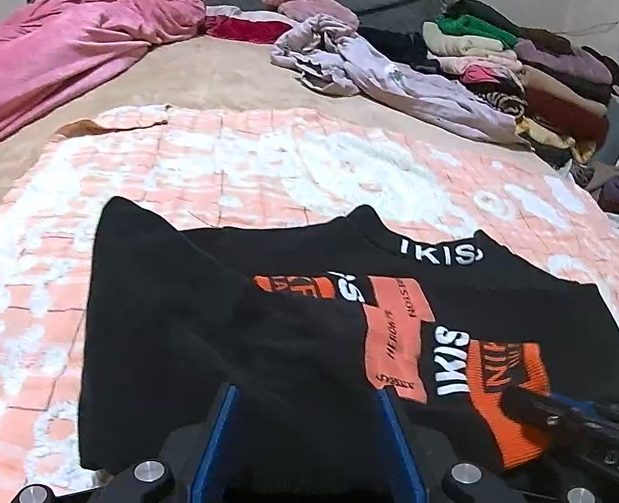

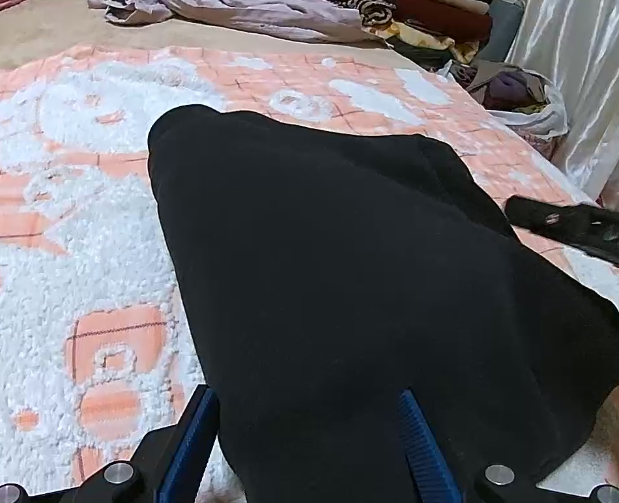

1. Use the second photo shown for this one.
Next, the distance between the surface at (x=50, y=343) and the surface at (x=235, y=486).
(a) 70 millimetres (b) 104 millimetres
b
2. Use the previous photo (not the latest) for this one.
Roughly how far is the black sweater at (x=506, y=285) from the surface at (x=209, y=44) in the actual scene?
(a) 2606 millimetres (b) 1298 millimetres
b
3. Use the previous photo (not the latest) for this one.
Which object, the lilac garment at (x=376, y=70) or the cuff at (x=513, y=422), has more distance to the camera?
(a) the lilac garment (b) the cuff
a
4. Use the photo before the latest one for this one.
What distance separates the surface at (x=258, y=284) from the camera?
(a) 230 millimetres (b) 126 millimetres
a
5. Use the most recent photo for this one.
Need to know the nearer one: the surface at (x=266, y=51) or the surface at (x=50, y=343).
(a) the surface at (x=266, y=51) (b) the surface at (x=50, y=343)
b
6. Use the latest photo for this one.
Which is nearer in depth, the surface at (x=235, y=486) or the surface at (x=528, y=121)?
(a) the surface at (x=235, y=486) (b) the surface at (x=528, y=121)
a
